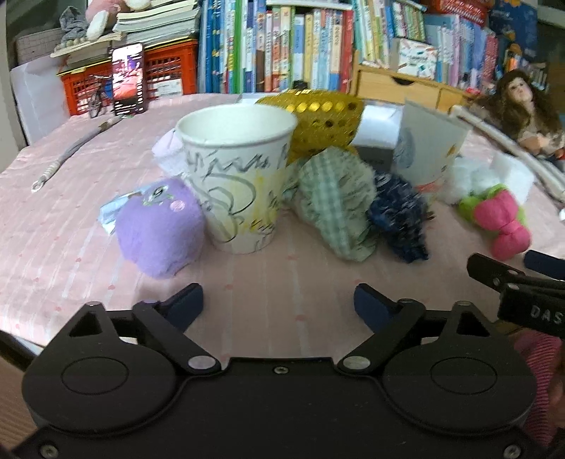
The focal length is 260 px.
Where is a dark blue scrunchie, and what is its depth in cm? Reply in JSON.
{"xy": [399, 215], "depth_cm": 17.1}
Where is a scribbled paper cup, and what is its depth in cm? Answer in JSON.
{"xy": [240, 184], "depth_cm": 14.4}
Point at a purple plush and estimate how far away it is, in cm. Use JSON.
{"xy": [159, 230], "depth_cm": 15.2}
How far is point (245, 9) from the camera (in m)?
0.444
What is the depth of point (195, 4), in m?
0.386
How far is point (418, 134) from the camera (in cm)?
20.0
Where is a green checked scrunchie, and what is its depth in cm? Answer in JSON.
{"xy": [335, 205], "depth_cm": 16.2}
